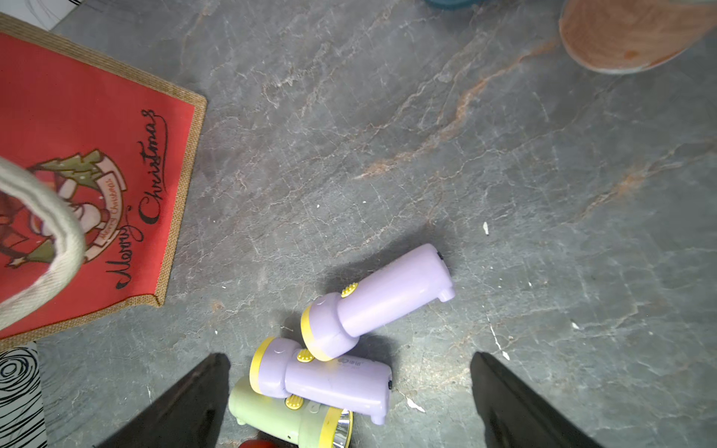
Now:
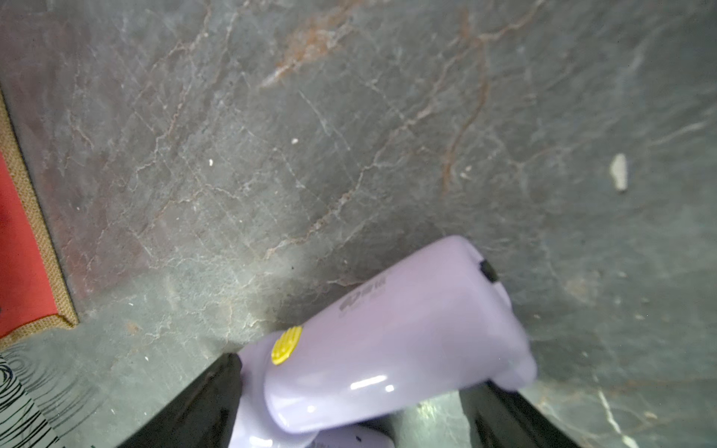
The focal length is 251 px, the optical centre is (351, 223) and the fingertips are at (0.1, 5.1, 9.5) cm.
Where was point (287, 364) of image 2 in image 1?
[351, 296]
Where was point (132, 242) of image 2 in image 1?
[247, 244]
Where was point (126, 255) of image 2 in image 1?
[238, 252]
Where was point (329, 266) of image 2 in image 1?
[370, 262]
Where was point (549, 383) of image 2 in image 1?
[470, 324]
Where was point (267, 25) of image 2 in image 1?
[362, 158]
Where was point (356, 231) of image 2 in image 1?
[386, 244]
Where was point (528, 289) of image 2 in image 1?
[459, 274]
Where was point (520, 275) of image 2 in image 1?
[455, 267]
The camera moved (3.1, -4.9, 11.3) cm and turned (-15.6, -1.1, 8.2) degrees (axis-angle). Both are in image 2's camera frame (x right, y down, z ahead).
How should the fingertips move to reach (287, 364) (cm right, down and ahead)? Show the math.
Match in image 1: (351, 296)
Lens distortion: small
Corrected for the turn = (351, 296) rotated by (15.6, 1.1, -8.2) degrees = (361, 225)
Shift in y = 225 − 364 = -139 px
Pixels from centre = 225 − 223 = 2 px
Depth = (focal length × move down − pixels from centre × move ahead) / shift = (251 × (-4.9) − 2 × 11.3) / (-139) = (-1229.9 − 22.6) / (-139) = -1252.5 / (-139) = 9.0 cm
Right of the camera ≈ -2.3 cm
Down from the camera ≈ 4.7 cm
Offset = (right, down, depth) − fingertips = (-2.3, 4.7, 9.0) − (0.1, 5.1, 9.5) = (-2.4, -0.4, -0.5) cm
If I closed now, would that point be between the fingertips? maybe
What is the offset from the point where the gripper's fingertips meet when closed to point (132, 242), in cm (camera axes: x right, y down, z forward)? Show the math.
Match in image 1: (247, 244)
Lens distortion: small
Corrected for the turn = (247, 244) rotated by (15.6, 1.1, -8.2) degrees = (251, 190)
Shift in x = 251 − 132 = 119 px
Pixels from centre = 251 − 351 = -100 px
Depth = (focal length × move right − pixels from centre × move ahead) / shift = (251 × 3.1 − (-100) × 11.3) / 119 = (778.1 − (-1130)) / 119 = 1908.1 / 119 = 16.0 cm
Right of the camera = (x − centre x) × depth / focal length = (132 − 351) × 16.0 / 251 = -14.0 cm
Down from the camera = (y − centre y) × depth / focal length = (242 − 223) × 16.0 / 251 = 1.2 cm
Offset = (right, down, depth) − fingertips = (-14.0, 1.2, 16.0) − (0.1, 5.1, 9.5) = (-14.1, -3.9, 6.5) cm
If I closed now, would that point be between the fingertips? no
